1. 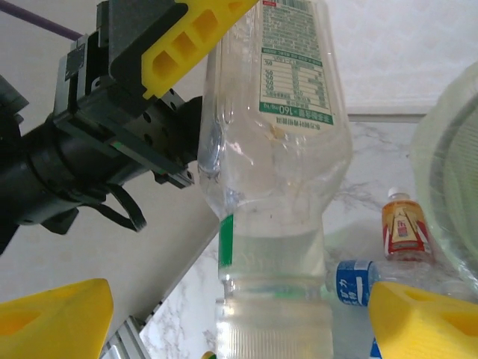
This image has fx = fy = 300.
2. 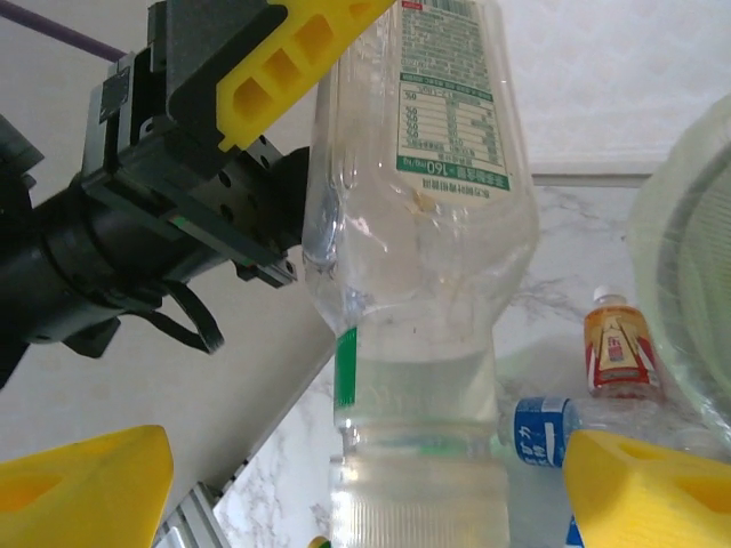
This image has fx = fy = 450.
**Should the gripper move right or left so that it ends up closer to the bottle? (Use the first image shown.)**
Right

